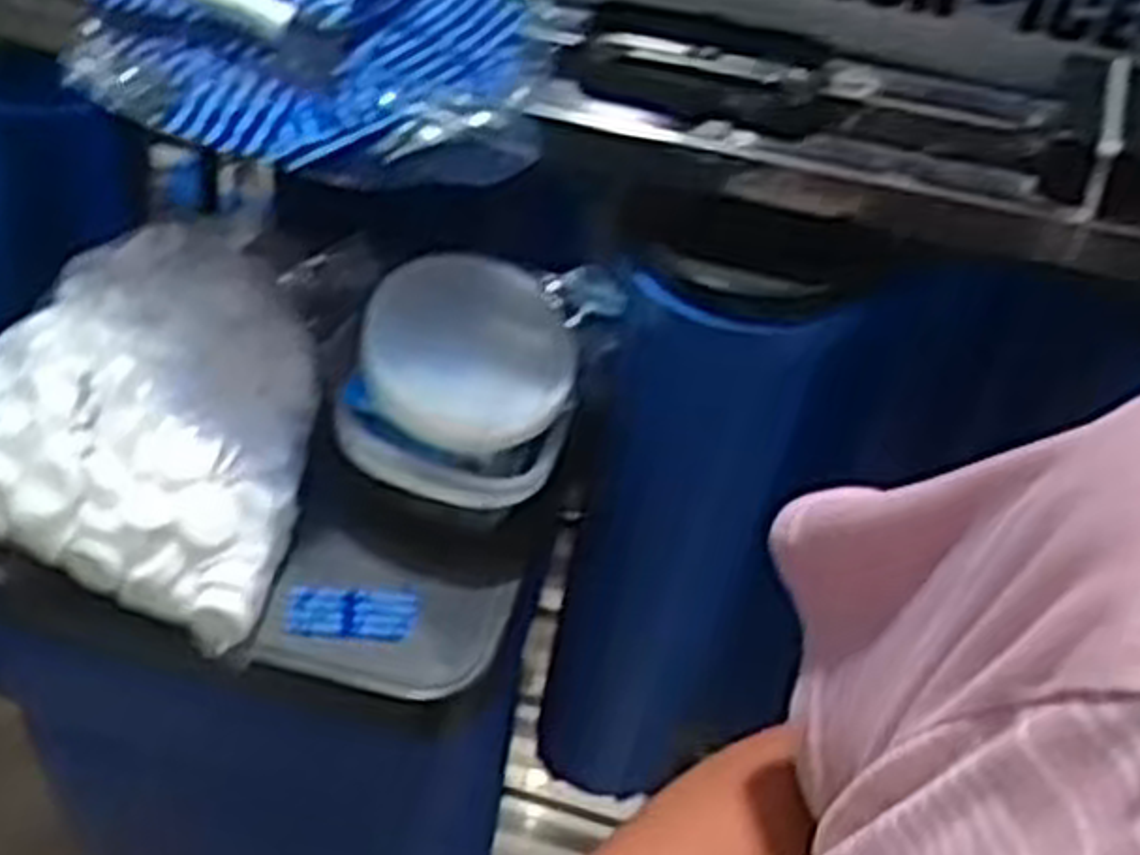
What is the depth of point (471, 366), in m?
0.78
